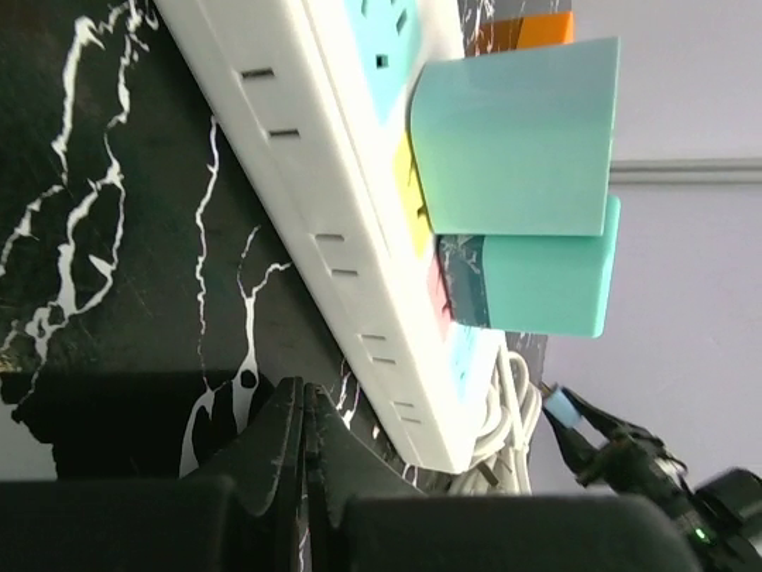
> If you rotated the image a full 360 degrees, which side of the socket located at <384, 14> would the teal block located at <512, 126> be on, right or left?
Right.
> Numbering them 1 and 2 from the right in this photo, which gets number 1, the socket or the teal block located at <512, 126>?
The teal block.
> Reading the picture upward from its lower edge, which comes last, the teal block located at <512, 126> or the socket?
The socket.
